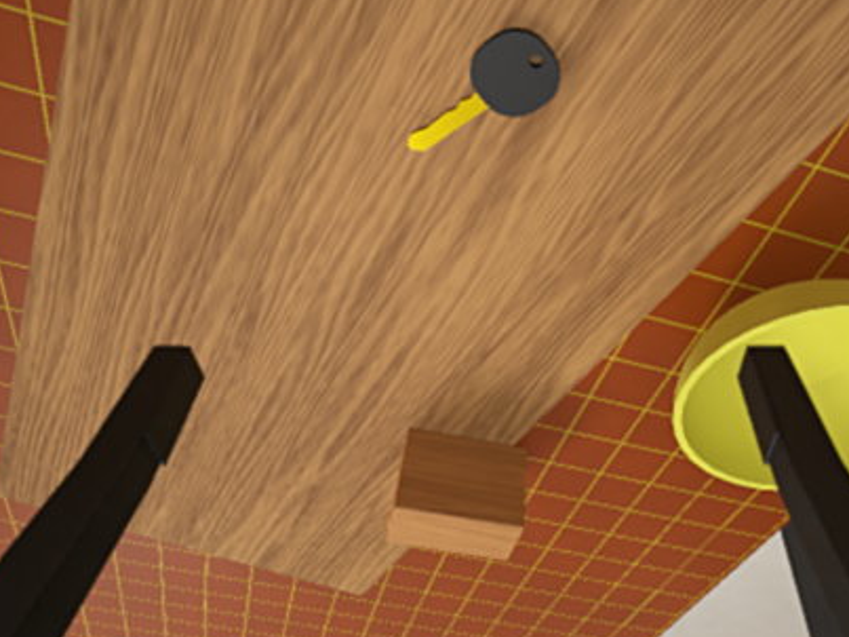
the key less than 0.083 m from the end effector fingertips
Yes or no? -> no
How far are you from the point at (x=279, y=427)? Measure from the fingertips. -> approximately 0.239 m
Check the distance from my fingertips to the block. -> approximately 0.200 m
The bowl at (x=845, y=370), left of the hand or right of it? -> right
In this wrist-cam shot, is the point at (x=287, y=372) on the left or the right side of the fingers? -> left
